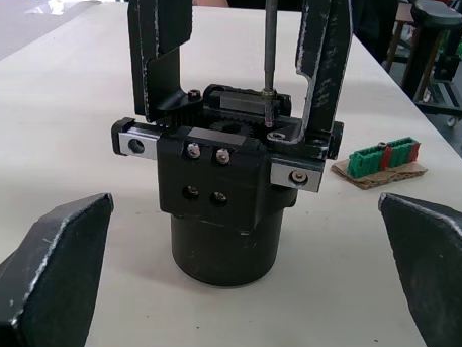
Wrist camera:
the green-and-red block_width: 1.6 centimetres.
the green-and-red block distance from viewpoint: 23.6 centimetres.
